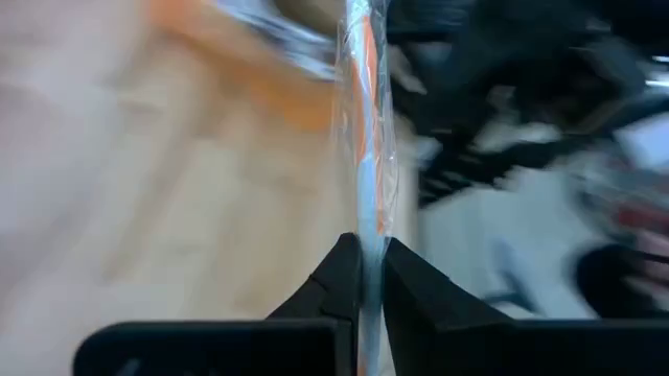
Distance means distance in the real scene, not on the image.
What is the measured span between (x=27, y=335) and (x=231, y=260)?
0.449 feet

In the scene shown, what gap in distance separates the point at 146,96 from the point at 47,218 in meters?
0.14

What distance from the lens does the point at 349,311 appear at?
0.06 meters

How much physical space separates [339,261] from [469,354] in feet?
0.14

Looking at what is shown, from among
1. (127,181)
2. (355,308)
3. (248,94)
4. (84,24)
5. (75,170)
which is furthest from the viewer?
(248,94)

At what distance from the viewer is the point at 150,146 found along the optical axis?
0.29m

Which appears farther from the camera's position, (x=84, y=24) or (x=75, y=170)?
(x=84, y=24)

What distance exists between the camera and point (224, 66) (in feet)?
1.25

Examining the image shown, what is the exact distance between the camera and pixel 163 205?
0.28m

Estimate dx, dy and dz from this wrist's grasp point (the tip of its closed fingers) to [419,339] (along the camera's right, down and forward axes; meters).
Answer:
(0.006, 0.010, -0.044)

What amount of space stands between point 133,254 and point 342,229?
22.5cm

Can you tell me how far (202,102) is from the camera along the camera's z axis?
0.35 m

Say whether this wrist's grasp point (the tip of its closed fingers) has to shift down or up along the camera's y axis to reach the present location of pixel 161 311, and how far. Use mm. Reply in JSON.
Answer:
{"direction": "down", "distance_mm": 70}

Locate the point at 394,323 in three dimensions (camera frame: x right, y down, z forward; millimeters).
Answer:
(14, 32, 82)

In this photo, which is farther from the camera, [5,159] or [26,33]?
[26,33]

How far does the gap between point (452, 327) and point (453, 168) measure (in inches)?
27.68

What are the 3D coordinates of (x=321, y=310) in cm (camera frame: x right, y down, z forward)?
(-0.3, 2.2, 6.2)

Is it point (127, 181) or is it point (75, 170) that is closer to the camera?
point (75, 170)

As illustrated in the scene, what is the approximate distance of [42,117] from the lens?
0.813ft

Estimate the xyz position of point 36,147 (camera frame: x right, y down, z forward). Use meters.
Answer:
(-0.214, -0.031, 0.238)

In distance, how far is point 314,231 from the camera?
0.38 m

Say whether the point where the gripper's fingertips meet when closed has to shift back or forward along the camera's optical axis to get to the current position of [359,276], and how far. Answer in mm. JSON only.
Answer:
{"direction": "back", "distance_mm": 31}

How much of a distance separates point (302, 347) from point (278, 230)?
0.32 m

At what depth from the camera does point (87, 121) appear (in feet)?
0.88

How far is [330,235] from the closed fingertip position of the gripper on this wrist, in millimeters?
286

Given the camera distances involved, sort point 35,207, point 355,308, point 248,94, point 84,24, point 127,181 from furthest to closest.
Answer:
point 248,94 > point 84,24 > point 127,181 > point 35,207 > point 355,308

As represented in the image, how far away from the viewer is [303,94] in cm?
39.7
